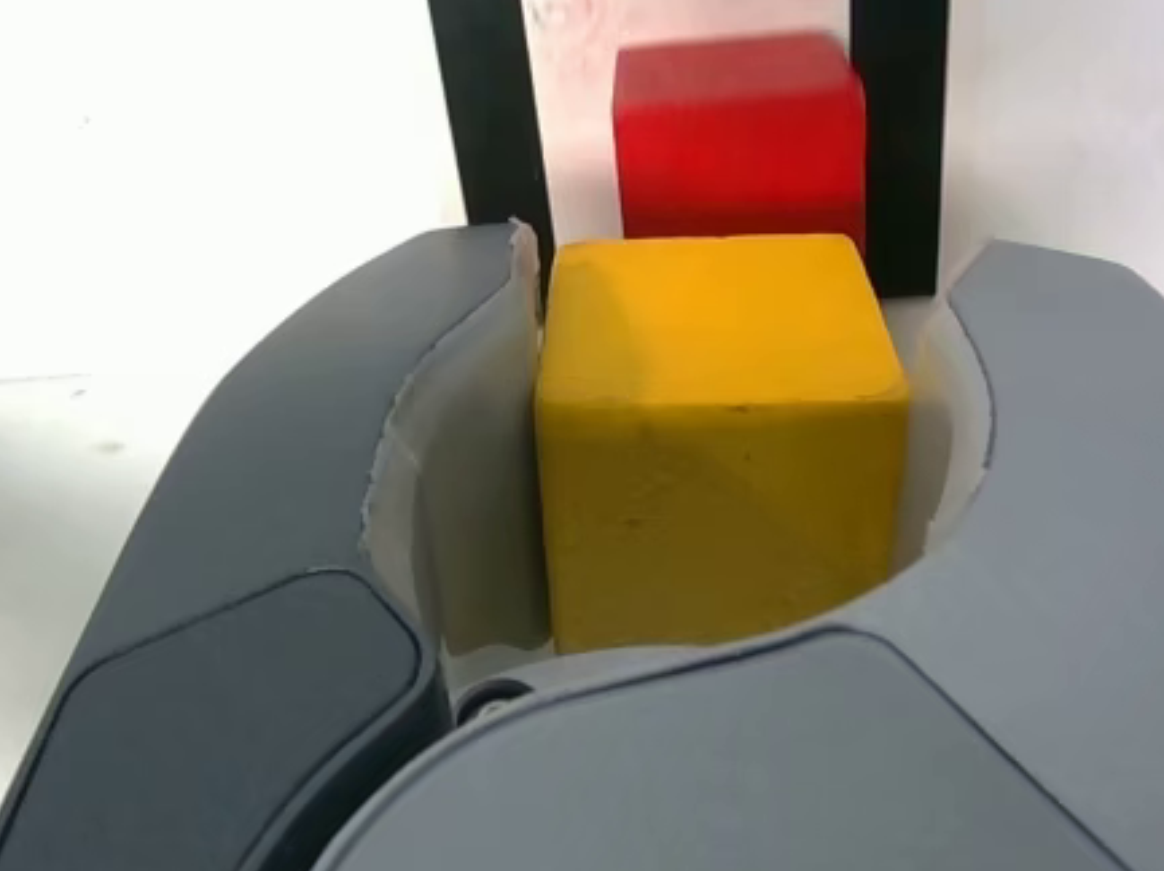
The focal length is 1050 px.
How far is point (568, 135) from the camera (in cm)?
21.3
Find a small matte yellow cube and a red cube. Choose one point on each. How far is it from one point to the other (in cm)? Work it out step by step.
Small matte yellow cube: pixel (767, 485), depth ≈ 11.5 cm
Red cube: pixel (737, 130), depth ≈ 16.9 cm
Offset in the image plane ≈ 5.0 cm
Depth offset = 16.9 − 11.5 = 5.4 cm
Distance = √(offset in the image plane² + depth offset²) = √(5.0² + 5.4²) = 7.4 cm
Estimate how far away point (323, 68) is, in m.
0.211
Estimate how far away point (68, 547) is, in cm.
28.2
